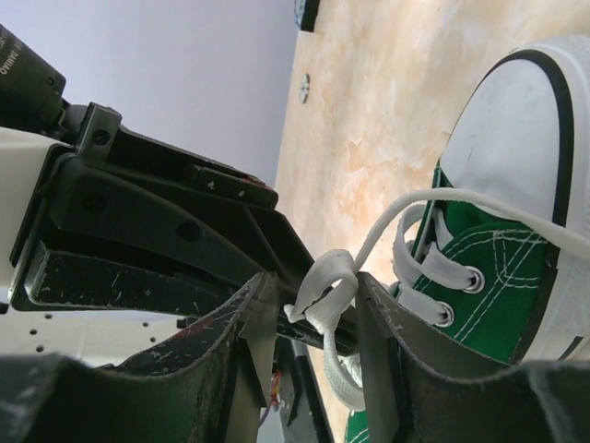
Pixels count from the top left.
**Fingertips: closer than 4.2 centimeters to the shoe seen at (517, 267)? (yes/no)**
No

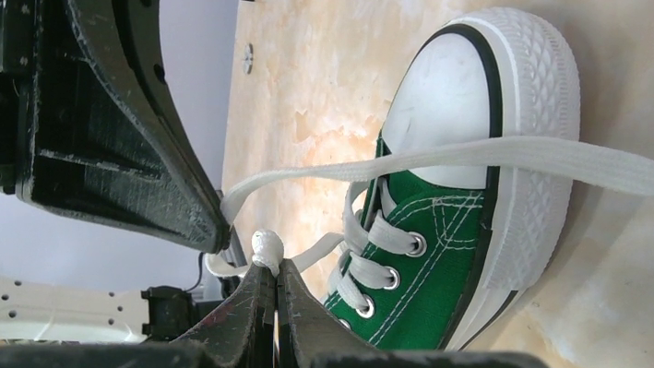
**Fingertips: closer than 3 centimeters to the shoe seen at (450, 236)? (yes/no)**
No

